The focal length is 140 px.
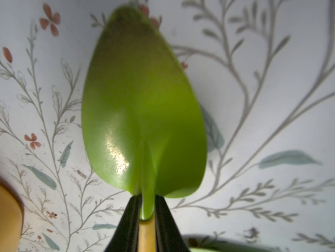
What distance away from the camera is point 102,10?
6.1 centimetres

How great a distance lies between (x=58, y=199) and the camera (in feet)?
0.41

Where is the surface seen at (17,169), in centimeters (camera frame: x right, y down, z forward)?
(-13.9, 3.8, 11.4)

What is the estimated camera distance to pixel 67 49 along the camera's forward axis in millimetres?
69

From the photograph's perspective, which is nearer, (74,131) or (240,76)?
(240,76)

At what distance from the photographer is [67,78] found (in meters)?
0.07

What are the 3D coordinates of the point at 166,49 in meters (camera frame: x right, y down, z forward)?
(-0.001, -0.033, 0.065)

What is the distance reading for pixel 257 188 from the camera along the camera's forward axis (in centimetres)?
9.4

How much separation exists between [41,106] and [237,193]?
0.14 m

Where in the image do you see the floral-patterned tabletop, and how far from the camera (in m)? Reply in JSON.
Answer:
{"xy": [268, 87], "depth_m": 0.070}

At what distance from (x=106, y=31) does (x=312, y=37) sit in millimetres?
85

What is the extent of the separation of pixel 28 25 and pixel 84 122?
0.06 metres

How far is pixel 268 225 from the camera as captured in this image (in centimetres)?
10.5

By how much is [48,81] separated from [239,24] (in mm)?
104

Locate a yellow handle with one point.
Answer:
(147, 236)

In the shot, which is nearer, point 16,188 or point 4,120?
point 4,120

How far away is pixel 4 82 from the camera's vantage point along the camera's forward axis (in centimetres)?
7.9

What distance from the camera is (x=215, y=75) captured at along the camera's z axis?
6.9 centimetres

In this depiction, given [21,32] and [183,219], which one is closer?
[21,32]
